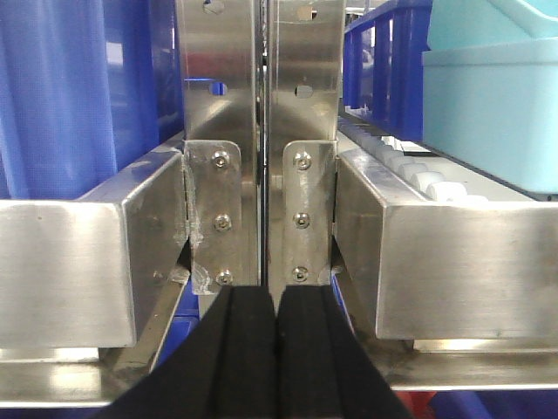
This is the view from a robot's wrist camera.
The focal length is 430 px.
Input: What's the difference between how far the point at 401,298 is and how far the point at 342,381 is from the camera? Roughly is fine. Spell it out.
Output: five inches
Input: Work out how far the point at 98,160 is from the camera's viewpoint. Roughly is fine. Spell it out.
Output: ten inches
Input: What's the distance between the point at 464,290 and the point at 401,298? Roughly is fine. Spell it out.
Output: one inch
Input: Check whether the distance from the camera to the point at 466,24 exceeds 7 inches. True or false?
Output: true
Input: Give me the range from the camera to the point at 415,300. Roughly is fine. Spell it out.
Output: eight inches
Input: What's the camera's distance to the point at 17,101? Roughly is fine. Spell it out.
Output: nine inches
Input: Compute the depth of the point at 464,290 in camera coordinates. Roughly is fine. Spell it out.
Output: eight inches
